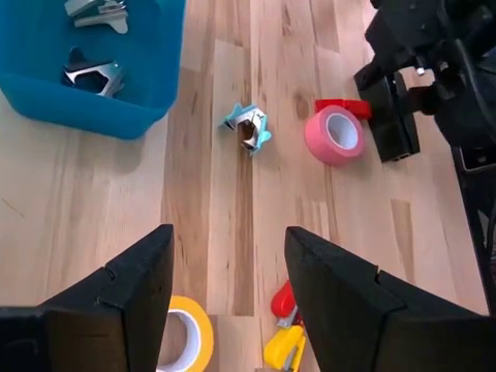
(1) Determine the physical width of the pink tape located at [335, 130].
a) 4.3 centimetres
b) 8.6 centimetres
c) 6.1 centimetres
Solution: c)
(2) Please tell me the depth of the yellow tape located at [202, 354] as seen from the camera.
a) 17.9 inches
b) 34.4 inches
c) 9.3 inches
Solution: c)
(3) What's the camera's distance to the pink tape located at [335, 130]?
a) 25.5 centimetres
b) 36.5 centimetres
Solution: b)
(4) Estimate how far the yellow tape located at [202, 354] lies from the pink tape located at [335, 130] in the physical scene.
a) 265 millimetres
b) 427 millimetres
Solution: a)
